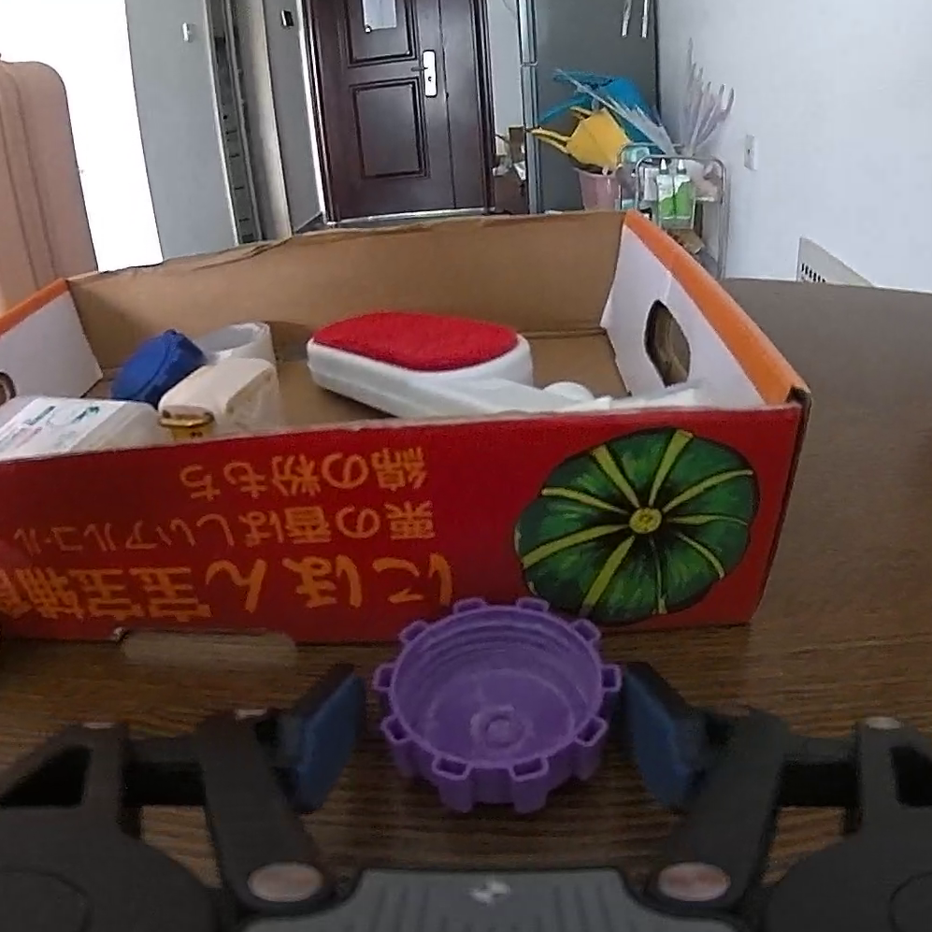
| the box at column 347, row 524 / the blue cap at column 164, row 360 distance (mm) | 201 |
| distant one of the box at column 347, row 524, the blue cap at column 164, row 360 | blue cap |
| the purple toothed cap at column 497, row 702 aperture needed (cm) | 5 |
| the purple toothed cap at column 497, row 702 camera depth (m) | 0.14 |
